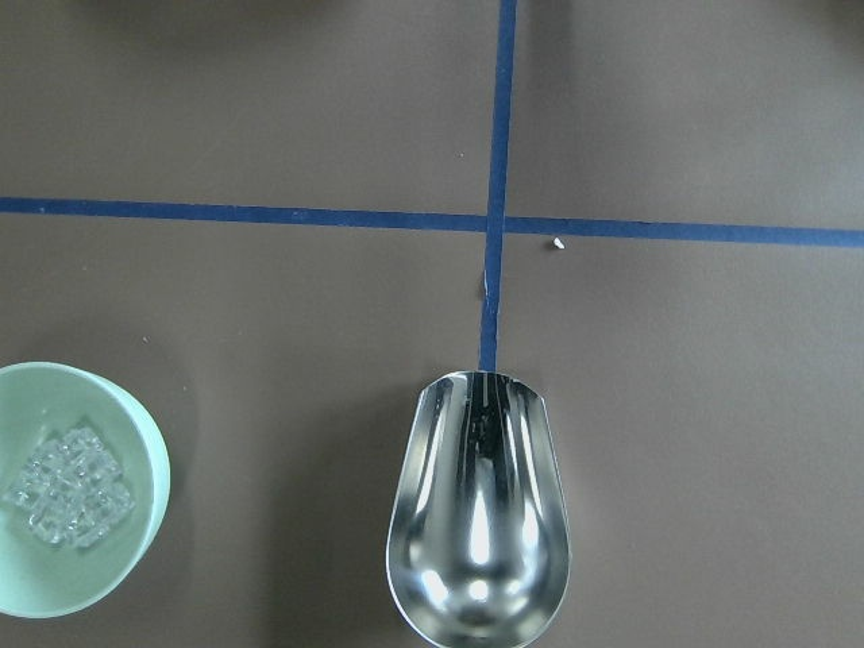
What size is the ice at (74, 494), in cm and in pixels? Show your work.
Physical size: about 6.7 cm
Endpoints: (35, 450), (107, 532)
Apparent size = sqrt((107 - 35)^2 + (532 - 450)^2) = 109 px
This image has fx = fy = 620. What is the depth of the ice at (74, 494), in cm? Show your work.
Distance = focal length * physical size / apparent size = 620 * 6.7 / 109 = 38.1 cm
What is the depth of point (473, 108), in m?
0.381
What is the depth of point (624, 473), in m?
0.366
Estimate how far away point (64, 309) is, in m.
0.394
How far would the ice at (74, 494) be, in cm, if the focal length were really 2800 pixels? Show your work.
Distance = focal length * physical size / apparent size = 2800 * 6.7 / 109 = 172.1 cm
